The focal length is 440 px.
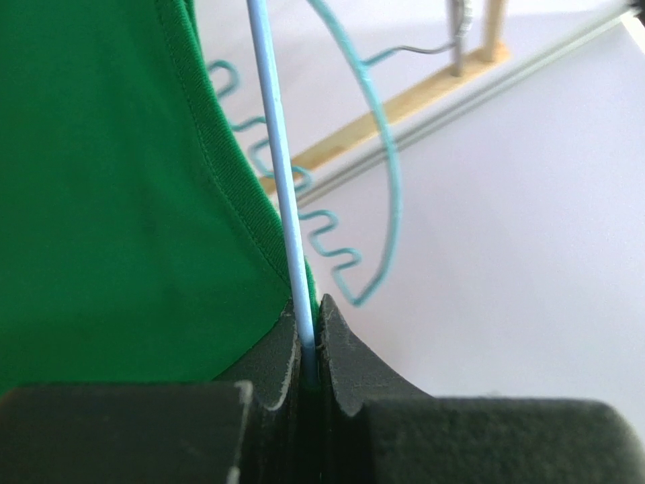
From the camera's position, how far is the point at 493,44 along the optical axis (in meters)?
0.40

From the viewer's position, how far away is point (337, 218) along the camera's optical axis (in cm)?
105.8

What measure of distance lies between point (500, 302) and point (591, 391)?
232mm

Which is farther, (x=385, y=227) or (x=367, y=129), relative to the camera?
(x=385, y=227)

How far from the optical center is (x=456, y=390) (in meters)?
0.94

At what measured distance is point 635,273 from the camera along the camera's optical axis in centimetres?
82.3

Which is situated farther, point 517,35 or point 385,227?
point 385,227

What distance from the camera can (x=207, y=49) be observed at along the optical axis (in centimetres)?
49.5

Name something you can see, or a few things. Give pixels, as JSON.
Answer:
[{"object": "t-shirt", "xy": [60, 202]}, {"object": "hanger", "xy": [278, 151]}]

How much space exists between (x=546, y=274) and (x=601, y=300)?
0.11m

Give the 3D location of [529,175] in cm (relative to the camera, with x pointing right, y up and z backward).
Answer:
(42.3, 13.5, -89.7)

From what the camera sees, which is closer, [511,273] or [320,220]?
[511,273]

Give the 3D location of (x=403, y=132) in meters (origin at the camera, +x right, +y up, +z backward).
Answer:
(0.178, 0.242, -0.971)

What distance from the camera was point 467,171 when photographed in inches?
37.19

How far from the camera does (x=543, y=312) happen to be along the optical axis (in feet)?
2.88

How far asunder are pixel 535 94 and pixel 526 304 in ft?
1.41

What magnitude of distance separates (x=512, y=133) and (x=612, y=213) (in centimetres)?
24.6

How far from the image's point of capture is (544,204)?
0.89m
